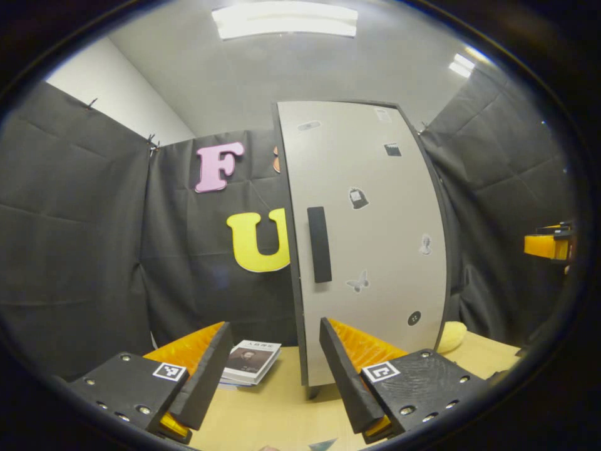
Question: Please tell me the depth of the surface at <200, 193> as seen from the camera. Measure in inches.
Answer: From the viewpoint of this photo, the surface at <200, 193> is 39.1 in away.

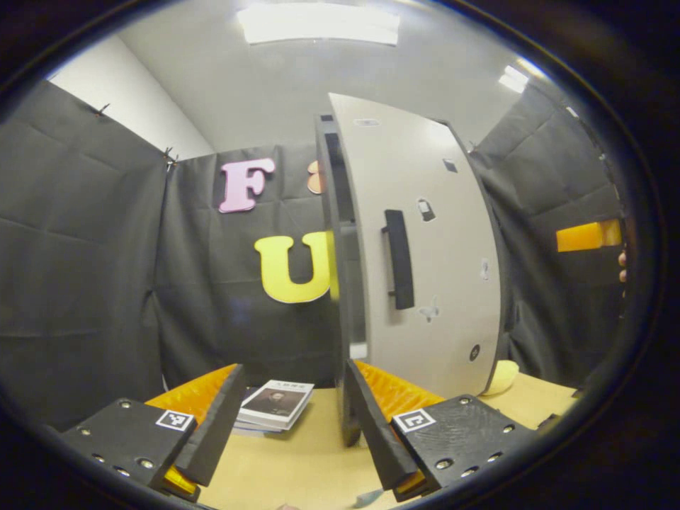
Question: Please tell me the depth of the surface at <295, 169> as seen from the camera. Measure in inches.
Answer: From the viewpoint of this photo, the surface at <295, 169> is 44.4 in away.

